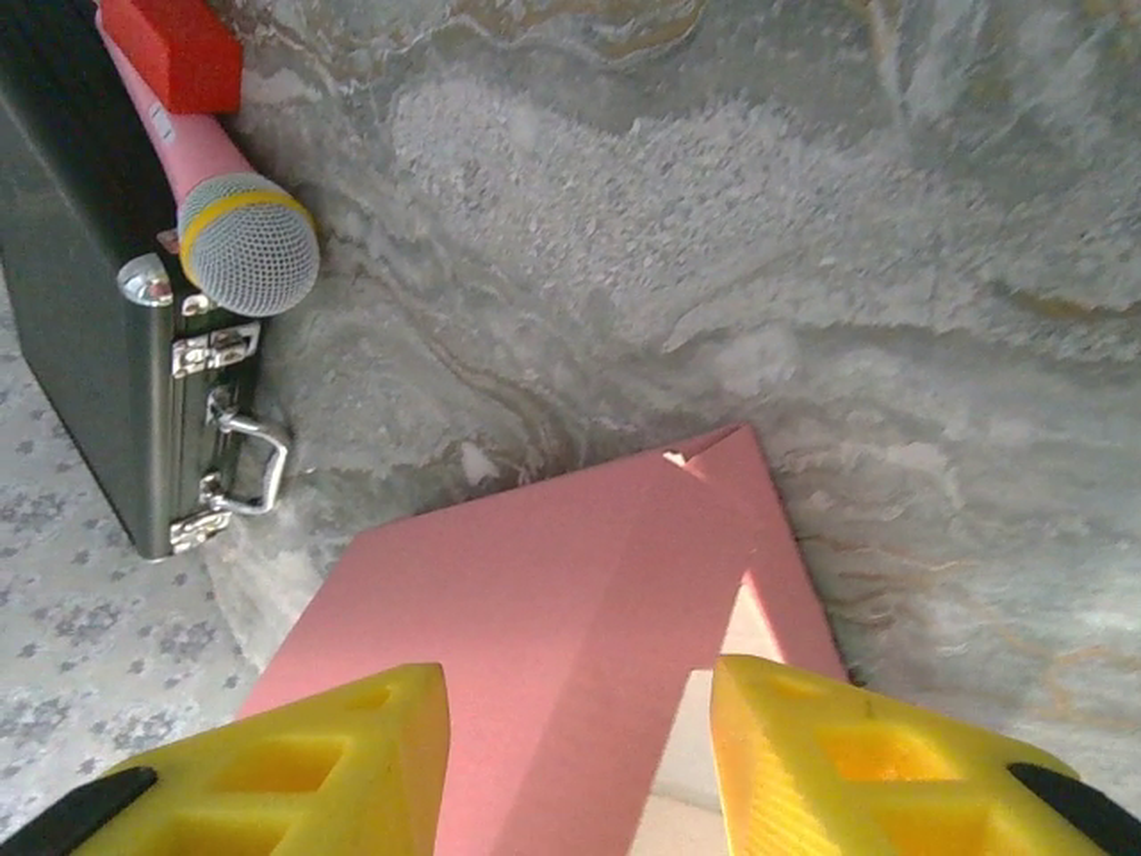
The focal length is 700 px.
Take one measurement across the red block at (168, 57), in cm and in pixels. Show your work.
Actual size ~ 4.8 cm
Endpoints: (127, 57), (241, 57)
Size in the image = 241 - 127 = 114 px
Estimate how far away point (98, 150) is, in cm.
29.8
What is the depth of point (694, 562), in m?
0.16
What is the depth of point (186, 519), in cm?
45.5
